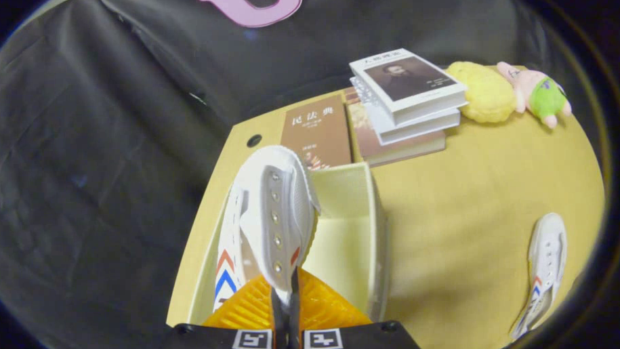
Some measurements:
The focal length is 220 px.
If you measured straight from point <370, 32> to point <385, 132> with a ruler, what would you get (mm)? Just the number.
463
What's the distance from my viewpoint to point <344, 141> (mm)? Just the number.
439
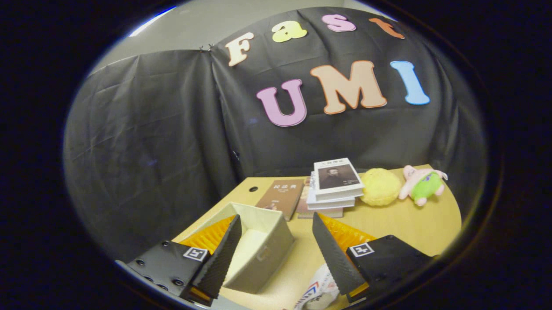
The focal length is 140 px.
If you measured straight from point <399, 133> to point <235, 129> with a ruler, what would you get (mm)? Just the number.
1046
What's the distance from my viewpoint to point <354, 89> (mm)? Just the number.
586
